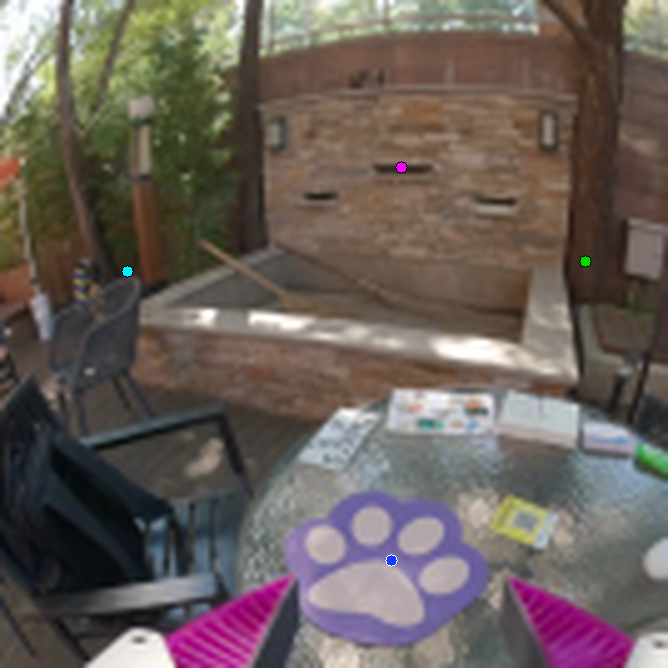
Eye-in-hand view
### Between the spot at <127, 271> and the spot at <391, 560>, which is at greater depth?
The spot at <127, 271>.

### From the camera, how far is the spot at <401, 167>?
3.30 m.

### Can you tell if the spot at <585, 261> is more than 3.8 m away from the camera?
Nope.

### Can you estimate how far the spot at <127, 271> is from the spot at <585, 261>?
4.29 m.

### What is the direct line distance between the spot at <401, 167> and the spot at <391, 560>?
3.27 m.

